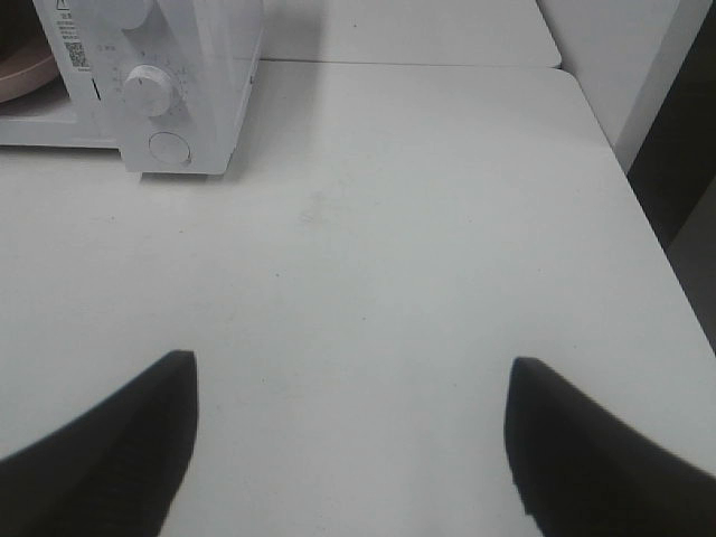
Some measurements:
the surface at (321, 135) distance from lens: 595 mm
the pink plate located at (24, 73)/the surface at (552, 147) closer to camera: the pink plate located at (24, 73)
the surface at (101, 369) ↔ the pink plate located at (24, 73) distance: 283 mm
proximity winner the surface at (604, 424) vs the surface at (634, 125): the surface at (604, 424)
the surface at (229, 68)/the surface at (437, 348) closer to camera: the surface at (437, 348)
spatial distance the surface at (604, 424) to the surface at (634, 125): 564 mm
